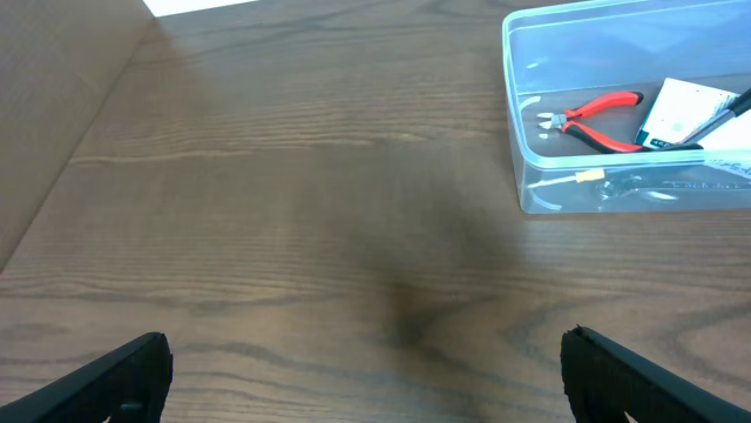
<question>If the gripper moves 60 cm in the direction it points, is it still short of the pliers, or not?</question>
<answer>no</answer>
<question>right of the claw: the container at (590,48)?</question>
<answer>yes</answer>
<question>Which way should I jog the tool to line it up with the pliers, left or right?</question>
<answer>right</answer>
